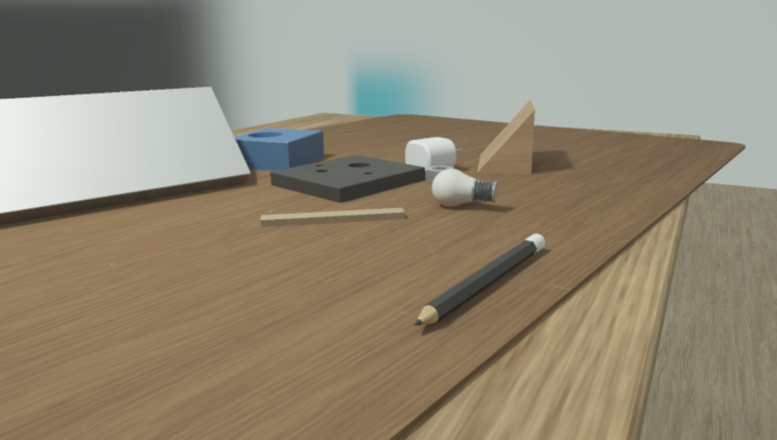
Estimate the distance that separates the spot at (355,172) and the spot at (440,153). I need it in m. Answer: 0.074 m
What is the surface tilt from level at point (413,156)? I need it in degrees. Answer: 90°
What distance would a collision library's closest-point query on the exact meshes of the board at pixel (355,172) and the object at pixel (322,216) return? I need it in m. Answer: 0.034 m
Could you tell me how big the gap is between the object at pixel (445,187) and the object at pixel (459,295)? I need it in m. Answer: 0.065 m
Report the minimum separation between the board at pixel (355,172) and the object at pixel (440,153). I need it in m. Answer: 0.009 m
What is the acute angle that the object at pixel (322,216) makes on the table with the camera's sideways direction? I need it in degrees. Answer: 9°
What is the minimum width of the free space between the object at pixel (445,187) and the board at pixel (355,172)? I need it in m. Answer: 0.048 m
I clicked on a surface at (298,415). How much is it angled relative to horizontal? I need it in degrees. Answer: 0°
